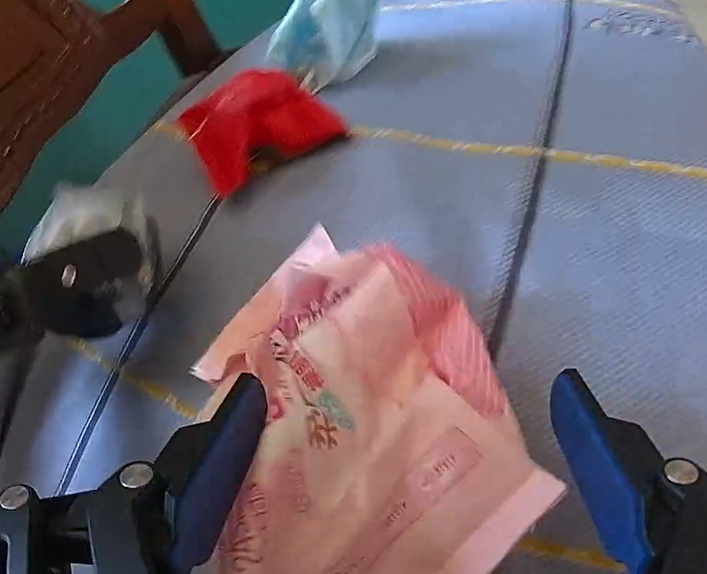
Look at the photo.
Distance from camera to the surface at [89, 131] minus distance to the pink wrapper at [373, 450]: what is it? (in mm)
552 mm

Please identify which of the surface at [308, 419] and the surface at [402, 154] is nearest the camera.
the surface at [308, 419]

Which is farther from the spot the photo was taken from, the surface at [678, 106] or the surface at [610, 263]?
the surface at [678, 106]

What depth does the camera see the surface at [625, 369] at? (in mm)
133 mm

